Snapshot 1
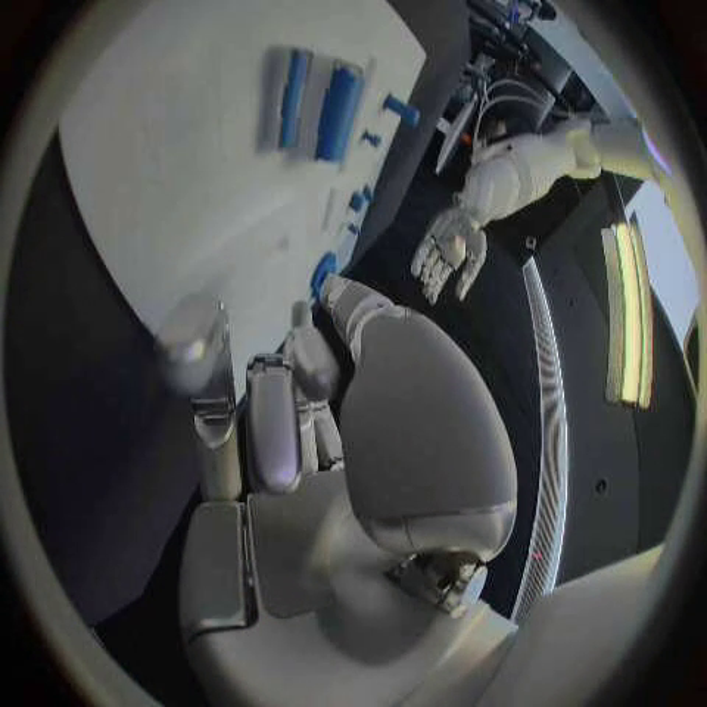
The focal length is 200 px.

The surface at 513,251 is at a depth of 199.6 cm.
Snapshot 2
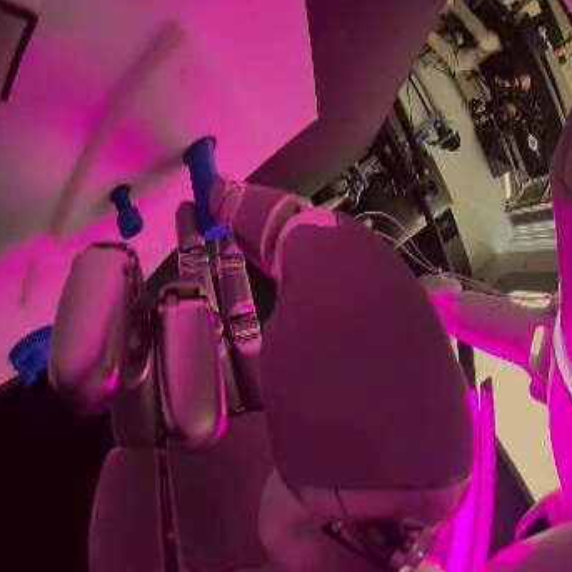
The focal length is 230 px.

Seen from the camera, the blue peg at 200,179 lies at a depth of 10.9 cm.
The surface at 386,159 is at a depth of 53.6 cm.
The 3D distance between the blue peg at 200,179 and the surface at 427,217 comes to 60.2 cm.
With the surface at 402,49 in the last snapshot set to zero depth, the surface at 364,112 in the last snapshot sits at 10.9 cm.
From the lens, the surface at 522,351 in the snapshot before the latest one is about 140.0 cm away.
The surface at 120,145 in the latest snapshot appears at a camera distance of 7.4 cm.
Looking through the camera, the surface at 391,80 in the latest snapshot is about 21.1 cm away.
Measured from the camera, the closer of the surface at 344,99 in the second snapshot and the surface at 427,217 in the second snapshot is the surface at 344,99 in the second snapshot.
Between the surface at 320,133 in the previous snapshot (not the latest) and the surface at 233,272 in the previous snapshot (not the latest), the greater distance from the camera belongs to the surface at 233,272 in the previous snapshot (not the latest).
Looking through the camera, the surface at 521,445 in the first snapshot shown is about 106.8 cm away.
